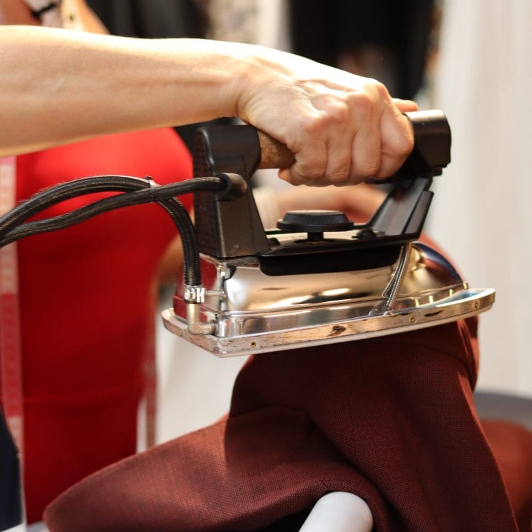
Identify the one closer to the camera: pixel (18,303) or the industrial steam iron @ (314,257). Answer: The industrial steam iron @ (314,257).
Depth of pixel (457,429) from the viewer? Answer: 67 cm.
Tell me the distance from the camera to pixel (235,234). Answer: 66 cm.
What's the range from the camera to pixel (273,114)? Answer: 69 cm.
how far is the industrial steam iron @ (314,257) from pixel (235,234) in real life Answer: 5 cm.
